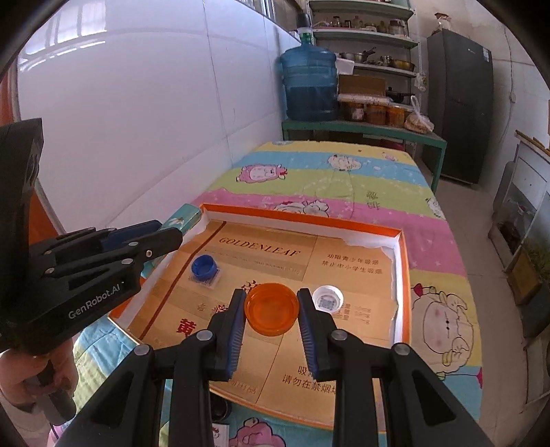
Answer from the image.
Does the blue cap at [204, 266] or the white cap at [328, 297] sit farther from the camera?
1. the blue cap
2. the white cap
1. the blue cap
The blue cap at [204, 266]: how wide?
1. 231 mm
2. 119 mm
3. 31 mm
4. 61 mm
3. 31 mm
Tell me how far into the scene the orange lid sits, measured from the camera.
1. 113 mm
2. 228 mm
1. 113 mm
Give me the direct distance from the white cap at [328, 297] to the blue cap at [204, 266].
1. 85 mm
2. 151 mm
2. 151 mm
